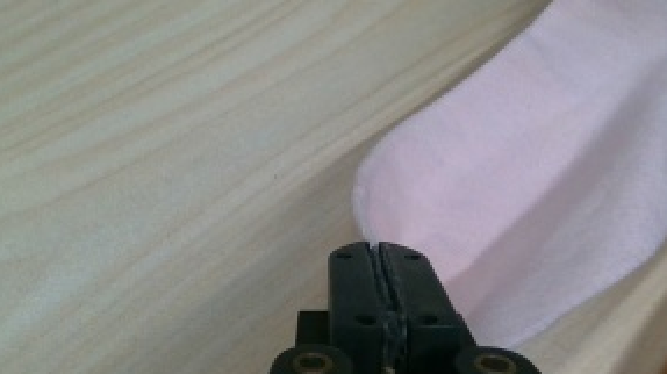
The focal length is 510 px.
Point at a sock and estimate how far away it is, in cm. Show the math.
Pixel: (640, 103)
Opposite edges: (520, 35), (659, 244)
Apparent size = √((659 - 520)² + (244 - 35)²) = 251 px
Physical size ≈ 8.2 cm
Depth = focal length × physical size / apparent size = 510 × 8.2 / 251 = 16.7 cm
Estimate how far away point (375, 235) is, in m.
0.136
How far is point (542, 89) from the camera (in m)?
0.166
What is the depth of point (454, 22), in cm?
18.1
